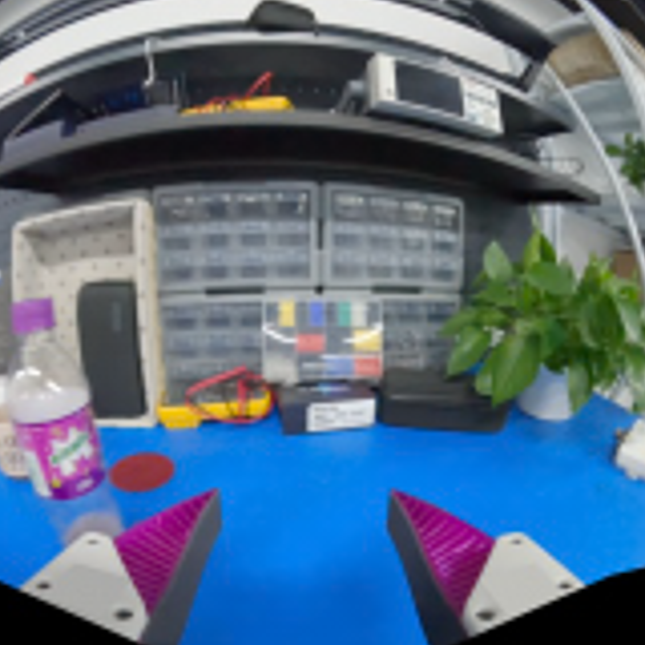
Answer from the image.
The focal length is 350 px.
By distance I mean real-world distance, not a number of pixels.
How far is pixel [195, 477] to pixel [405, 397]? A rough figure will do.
31 cm
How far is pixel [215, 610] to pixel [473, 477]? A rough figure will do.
33 cm
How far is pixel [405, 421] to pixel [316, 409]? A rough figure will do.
14 cm
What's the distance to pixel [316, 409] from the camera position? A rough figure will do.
49 cm
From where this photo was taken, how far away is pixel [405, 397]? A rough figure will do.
50 cm
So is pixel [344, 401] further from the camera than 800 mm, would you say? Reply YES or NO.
NO
